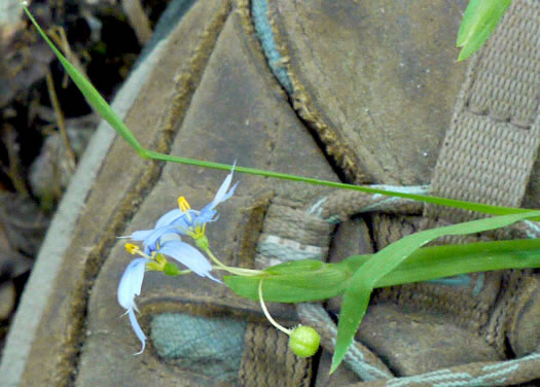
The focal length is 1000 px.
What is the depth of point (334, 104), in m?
0.19
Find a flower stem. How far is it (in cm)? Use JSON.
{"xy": [232, 269], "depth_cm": 14.8}
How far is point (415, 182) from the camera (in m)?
0.19
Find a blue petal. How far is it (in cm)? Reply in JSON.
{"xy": [187, 256], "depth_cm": 14.7}
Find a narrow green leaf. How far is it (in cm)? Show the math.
Pixel: (91, 92)
Opposite edges: (24, 6), (140, 152)
Span in the image = √((140 − 24)² + (152 − 6)²) = 186 px
True span ≈ 2.8 cm
Distance = focal length × true span ÷ span in the image = 1000 × 2.8 ÷ 186 = 15.1 cm
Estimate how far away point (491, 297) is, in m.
0.18
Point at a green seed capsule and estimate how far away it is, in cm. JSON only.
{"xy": [304, 341], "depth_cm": 14.6}
